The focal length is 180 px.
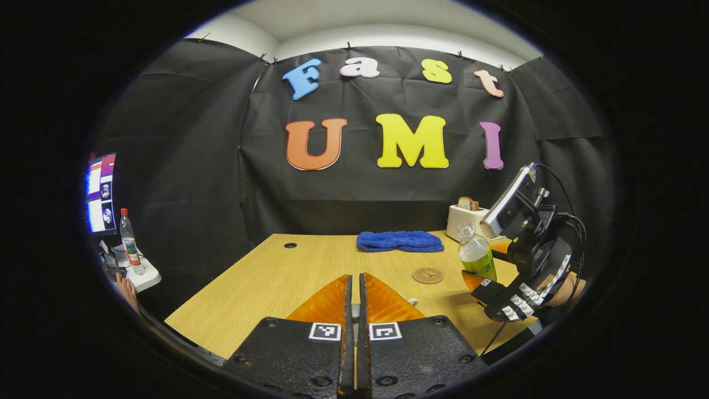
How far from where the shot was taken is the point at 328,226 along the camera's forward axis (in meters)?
0.800

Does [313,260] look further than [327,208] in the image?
No

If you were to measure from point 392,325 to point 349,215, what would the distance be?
724 millimetres

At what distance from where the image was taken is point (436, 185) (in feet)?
2.439

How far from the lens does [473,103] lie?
2.197 ft

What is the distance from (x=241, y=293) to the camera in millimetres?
309

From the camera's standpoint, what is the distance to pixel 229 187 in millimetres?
721

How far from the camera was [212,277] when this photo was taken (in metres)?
0.578

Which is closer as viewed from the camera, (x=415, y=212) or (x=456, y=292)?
(x=456, y=292)

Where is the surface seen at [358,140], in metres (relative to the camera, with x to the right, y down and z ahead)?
(0.023, -0.327, 0.776)

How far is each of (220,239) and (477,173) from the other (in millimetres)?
1298

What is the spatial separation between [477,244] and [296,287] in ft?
1.321

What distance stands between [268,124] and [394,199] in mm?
781

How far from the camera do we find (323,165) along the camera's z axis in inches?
31.01

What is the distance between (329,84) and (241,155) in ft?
2.121

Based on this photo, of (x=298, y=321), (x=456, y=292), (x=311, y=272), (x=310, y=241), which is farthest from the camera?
(x=310, y=241)

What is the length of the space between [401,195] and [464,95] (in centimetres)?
77.2

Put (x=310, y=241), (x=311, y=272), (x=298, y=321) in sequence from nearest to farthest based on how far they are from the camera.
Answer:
(x=298, y=321) < (x=311, y=272) < (x=310, y=241)

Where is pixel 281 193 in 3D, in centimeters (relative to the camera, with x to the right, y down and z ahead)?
(-34.5, -4.8, 79.1)

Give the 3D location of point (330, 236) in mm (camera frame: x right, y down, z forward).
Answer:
(-105, 173, 782)

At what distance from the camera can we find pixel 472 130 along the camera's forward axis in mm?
690

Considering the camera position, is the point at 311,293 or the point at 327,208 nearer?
the point at 311,293

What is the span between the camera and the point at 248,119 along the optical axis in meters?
0.765
